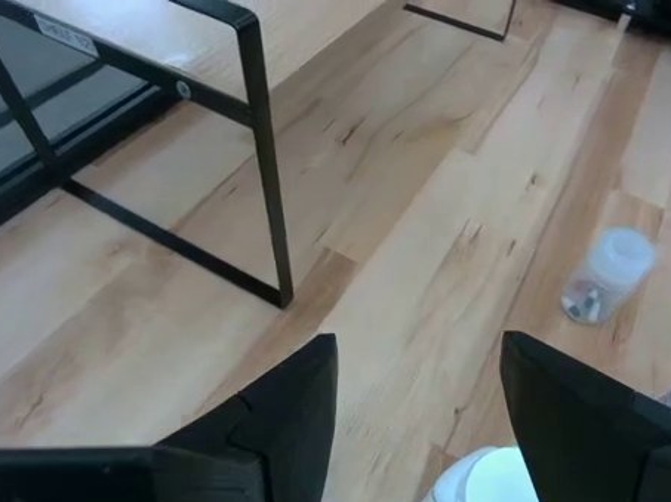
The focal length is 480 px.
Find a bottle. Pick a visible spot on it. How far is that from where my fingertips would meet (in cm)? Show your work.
Where the fingertips would meet: pixel (419, 355), depth ≈ 11.0 cm
Bottle: pixel (612, 271), depth ≈ 27.5 cm
Ahead = object depth - fingertip depth = 27.5 - 11.0 = 16.5 cm
Right of the fingertips ≈ 12.7 cm
Down from the fingertips ≈ -1.9 cm
Straight-line distance = sqrt(ahead^2 + right^2 + down^2) = sqrt(16.5^2 + 12.7^2 + (-1.9)^2) = 20.9 cm
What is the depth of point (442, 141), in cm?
41.6
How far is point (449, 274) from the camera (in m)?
0.333
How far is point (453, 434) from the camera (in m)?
0.268
